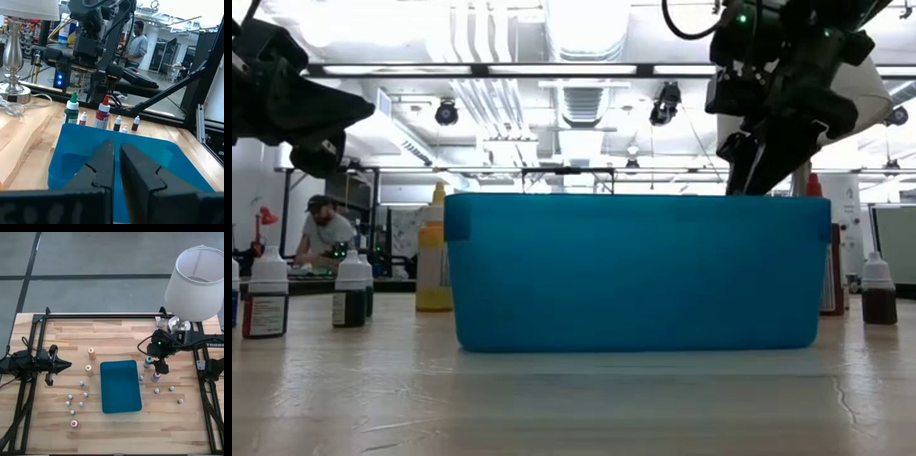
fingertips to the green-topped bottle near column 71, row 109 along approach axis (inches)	14
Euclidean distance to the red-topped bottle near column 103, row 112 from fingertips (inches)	14
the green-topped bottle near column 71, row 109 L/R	left
